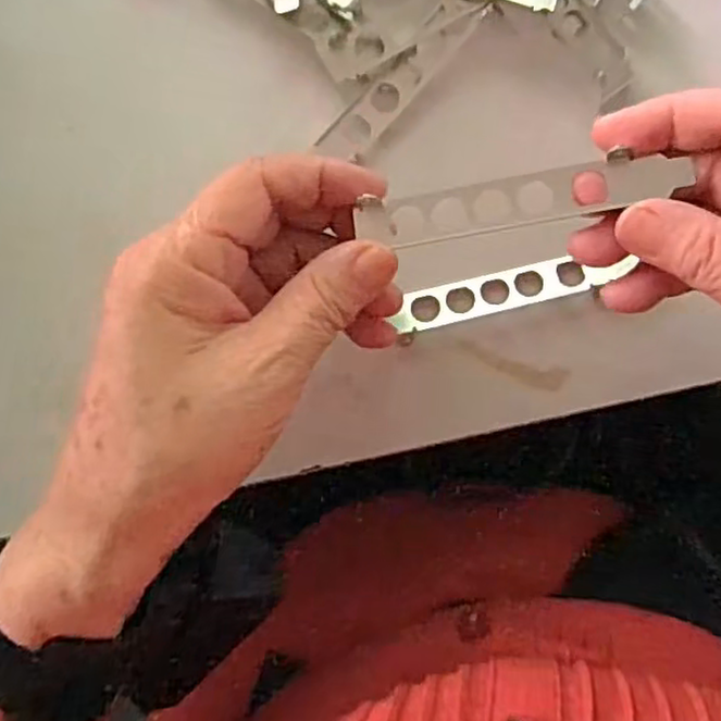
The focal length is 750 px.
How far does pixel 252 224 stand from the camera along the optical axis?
9.90 inches

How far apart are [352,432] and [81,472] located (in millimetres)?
121

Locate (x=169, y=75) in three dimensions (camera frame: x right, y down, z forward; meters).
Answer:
(-0.085, -0.131, 0.335)

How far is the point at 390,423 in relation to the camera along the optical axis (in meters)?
0.336

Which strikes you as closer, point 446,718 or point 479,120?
point 446,718

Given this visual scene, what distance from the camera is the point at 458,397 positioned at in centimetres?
33.3

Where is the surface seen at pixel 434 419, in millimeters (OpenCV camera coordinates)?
(35, 23, 335)

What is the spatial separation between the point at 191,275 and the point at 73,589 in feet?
0.320

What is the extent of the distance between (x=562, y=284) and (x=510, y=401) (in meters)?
0.056

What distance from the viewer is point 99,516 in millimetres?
242

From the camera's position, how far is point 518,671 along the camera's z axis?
0.869ft

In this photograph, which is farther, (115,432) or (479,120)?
(479,120)

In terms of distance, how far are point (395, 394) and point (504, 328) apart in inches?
2.17

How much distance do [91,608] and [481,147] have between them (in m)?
0.225

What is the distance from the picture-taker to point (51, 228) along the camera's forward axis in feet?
1.123

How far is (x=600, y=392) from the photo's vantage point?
32.8 cm

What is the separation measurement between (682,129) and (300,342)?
0.142 metres

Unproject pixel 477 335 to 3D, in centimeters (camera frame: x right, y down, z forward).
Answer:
(5.3, -1.3, 32.8)

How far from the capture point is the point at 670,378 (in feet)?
1.060

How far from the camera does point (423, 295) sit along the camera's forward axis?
324 mm
